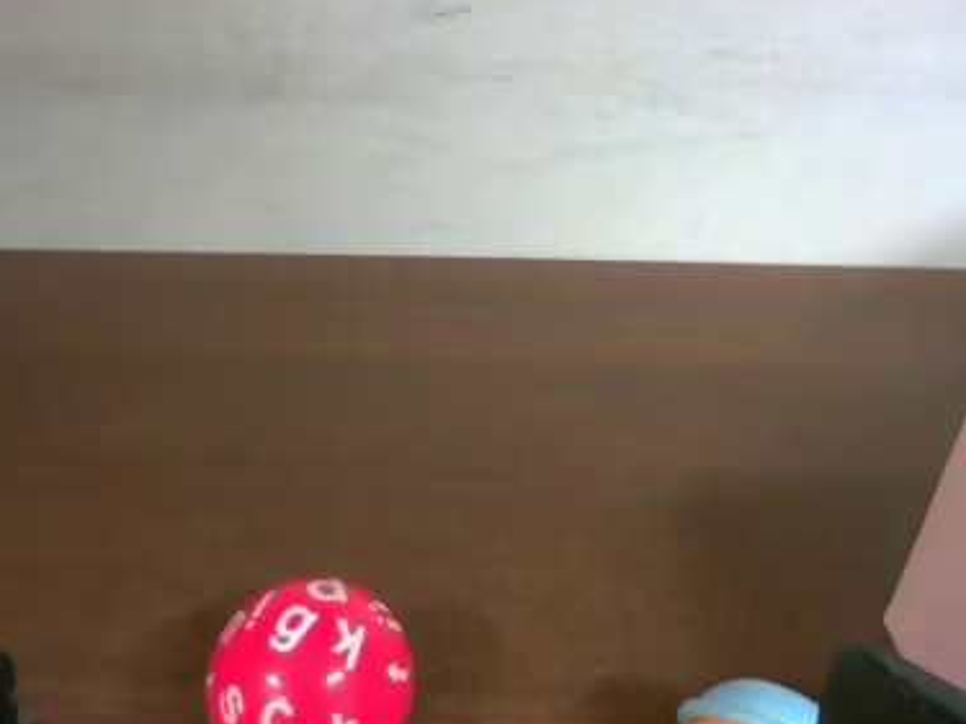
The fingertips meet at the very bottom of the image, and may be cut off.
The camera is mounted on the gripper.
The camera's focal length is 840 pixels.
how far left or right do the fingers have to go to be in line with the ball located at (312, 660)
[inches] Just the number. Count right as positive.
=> -1.3
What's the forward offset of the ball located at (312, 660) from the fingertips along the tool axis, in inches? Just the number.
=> 4.4
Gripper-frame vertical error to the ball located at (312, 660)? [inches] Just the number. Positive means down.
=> 4.0
